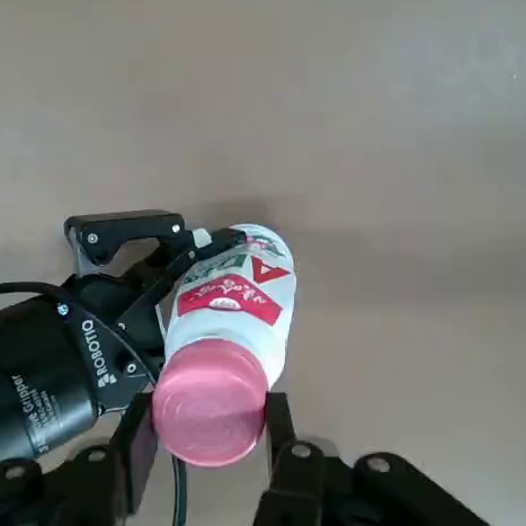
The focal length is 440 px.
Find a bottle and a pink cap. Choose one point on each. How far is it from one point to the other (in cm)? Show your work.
Bottle: pixel (226, 337), depth ≈ 16.4 cm
Pink cap: pixel (208, 399), depth ≈ 14.4 cm
Difference in the image plane ≈ 1.8 cm
Depth difference = 16.4 - 14.4 = 2.0 cm
Distance = sqrt(difference in the image plane^2 + depth difference^2) = sqrt(1.8^2 + 2.0^2) = 2.7 cm
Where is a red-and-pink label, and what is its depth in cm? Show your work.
Pixel: (229, 292)
Edge pixels: (185, 292), (275, 302)
Span in the image = sqrt((275 - 185)^2 + (302 - 292)^2) = 91 px
Real span ≈ 4.2 cm
Distance from the camera = focal length * real span / span in the image = 440 * 4.2 / 91 = 20.3 cm
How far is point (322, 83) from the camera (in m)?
0.302
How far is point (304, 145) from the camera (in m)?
0.312
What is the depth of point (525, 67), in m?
0.287
